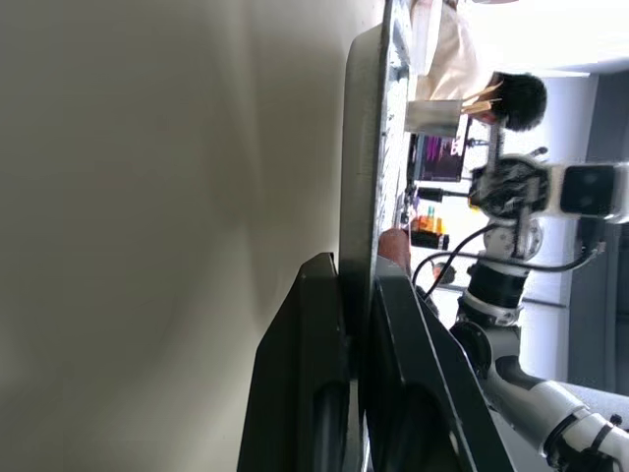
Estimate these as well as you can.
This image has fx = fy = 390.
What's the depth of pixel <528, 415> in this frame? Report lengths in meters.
About 0.361m.
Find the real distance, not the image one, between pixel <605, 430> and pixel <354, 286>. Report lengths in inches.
My estimate is 15.2in.
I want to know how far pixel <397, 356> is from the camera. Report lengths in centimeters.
Maybe 6.1cm.
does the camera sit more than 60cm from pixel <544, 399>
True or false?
False.
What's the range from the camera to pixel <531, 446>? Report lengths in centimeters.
That's 36.3cm.
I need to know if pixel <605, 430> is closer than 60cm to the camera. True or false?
True.
